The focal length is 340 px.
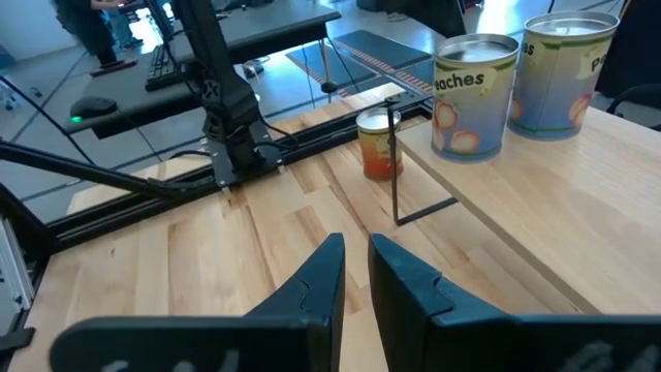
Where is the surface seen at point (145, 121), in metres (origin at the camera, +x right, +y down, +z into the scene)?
(-0.488, -0.175, 0.884)

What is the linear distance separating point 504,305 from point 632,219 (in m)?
0.16

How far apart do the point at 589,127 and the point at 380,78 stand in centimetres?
272.8

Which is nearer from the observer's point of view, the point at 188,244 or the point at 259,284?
the point at 259,284

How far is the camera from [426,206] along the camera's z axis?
49.4cm

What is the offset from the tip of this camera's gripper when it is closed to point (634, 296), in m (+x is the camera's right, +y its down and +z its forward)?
(0.172, 0.046, 0.090)

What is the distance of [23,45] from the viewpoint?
4.11 m

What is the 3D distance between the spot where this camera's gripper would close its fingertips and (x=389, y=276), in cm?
2.8

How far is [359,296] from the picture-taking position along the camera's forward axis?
0.40m

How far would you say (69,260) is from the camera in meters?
0.54

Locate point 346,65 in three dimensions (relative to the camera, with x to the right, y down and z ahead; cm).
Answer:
(16.7, -119.4, 328.6)

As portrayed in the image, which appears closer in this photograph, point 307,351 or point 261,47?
point 307,351

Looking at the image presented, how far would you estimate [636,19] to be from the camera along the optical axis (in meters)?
1.73

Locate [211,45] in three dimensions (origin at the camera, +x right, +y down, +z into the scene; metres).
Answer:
(-0.168, -0.202, 0.476)

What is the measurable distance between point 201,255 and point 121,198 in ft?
0.80

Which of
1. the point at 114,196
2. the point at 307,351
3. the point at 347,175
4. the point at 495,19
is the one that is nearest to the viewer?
the point at 307,351

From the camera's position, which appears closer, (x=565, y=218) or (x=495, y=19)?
(x=565, y=218)

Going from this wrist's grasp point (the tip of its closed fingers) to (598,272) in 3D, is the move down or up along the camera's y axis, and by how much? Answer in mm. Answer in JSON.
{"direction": "down", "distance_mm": 36}

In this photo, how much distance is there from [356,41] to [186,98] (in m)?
3.31

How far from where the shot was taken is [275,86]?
3.28 m

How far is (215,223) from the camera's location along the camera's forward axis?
546 millimetres

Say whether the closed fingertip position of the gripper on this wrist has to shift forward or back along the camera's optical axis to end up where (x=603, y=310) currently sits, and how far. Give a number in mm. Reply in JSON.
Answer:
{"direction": "forward", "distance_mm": 87}

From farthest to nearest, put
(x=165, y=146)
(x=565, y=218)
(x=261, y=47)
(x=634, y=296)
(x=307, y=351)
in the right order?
(x=165, y=146), (x=261, y=47), (x=565, y=218), (x=634, y=296), (x=307, y=351)

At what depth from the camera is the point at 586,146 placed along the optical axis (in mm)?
309

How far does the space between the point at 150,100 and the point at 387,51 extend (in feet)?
9.72

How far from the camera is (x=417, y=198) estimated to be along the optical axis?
20.02 inches

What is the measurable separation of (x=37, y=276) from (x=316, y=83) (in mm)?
2873
